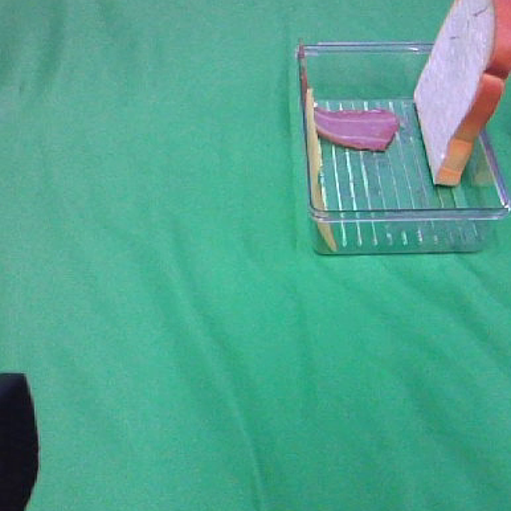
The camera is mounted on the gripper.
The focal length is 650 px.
Prompt: The distance from the gripper fingertips to the tray seen at (373, 224) is what?
A: 32.1 cm
B: 60.3 cm
Response: A

